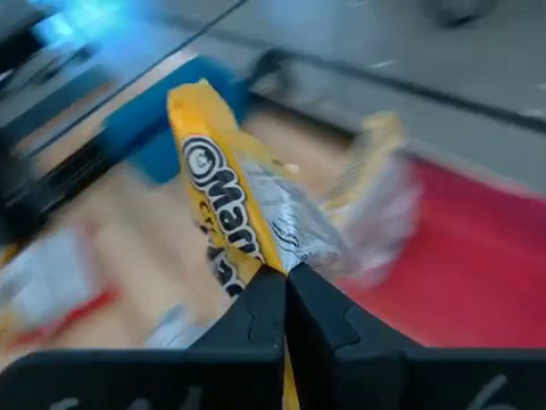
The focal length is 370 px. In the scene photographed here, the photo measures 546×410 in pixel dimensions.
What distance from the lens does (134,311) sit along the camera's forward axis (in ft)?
1.269

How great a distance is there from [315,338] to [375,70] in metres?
1.950

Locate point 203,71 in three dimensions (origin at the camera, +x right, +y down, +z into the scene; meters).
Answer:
(-0.107, -0.203, 0.557)

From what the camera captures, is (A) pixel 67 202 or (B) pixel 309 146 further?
(A) pixel 67 202

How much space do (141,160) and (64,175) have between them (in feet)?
0.565

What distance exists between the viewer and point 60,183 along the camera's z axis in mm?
532

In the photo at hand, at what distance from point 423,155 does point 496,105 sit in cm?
137.3

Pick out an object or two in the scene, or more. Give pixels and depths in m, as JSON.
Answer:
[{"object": "yellow packet", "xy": [220, 195], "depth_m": 0.106}]

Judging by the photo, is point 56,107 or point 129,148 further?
point 56,107

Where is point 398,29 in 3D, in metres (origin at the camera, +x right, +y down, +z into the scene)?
(0.661, -0.930, 1.997)

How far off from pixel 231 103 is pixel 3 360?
410 mm

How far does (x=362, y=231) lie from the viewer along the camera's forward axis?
300 mm

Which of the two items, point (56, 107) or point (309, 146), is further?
point (56, 107)

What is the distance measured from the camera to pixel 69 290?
1.256 feet

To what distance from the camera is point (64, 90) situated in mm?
2688

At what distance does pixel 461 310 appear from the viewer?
0.305 metres

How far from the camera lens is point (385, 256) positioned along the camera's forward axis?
0.336m

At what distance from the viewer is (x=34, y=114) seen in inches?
101.06
